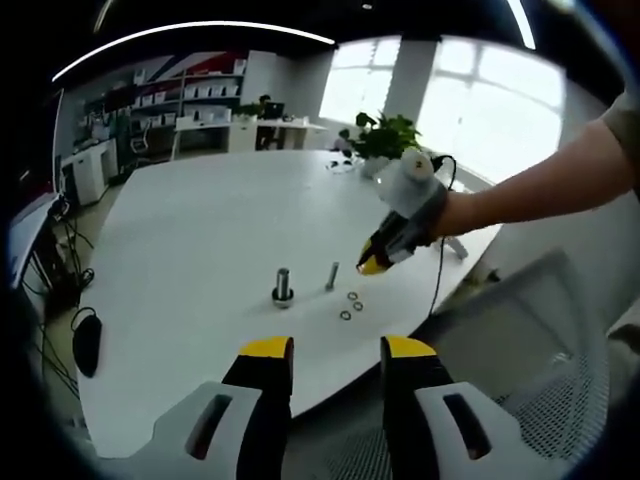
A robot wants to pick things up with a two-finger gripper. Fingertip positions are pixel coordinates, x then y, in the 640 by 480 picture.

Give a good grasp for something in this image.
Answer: [[262, 287], [303, 288]]

